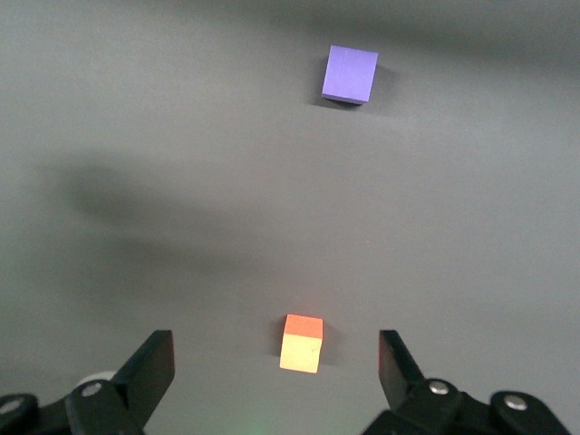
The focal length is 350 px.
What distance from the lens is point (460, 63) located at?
0.49 meters

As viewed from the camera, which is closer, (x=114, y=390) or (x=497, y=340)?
(x=114, y=390)

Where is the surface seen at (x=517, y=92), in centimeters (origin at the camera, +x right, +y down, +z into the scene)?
(32.1, -17.9, 49.4)

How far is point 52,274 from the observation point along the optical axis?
0.62 metres

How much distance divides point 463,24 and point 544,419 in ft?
1.75

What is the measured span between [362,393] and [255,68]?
0.57 m

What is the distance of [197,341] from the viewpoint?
2.052 feet

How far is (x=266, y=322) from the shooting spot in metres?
0.61

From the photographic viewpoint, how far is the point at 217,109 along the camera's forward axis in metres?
0.53

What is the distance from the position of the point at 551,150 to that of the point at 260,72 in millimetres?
441

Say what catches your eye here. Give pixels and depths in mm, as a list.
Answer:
- orange block (301, 343): 546 mm
- purple block (351, 74): 452 mm

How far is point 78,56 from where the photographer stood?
0.53 meters

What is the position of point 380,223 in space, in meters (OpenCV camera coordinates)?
(0.138, 0.007, 0.552)

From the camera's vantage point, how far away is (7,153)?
571mm

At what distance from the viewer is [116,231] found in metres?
0.59

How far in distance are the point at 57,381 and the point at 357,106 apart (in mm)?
743

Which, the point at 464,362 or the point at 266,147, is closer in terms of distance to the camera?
the point at 266,147
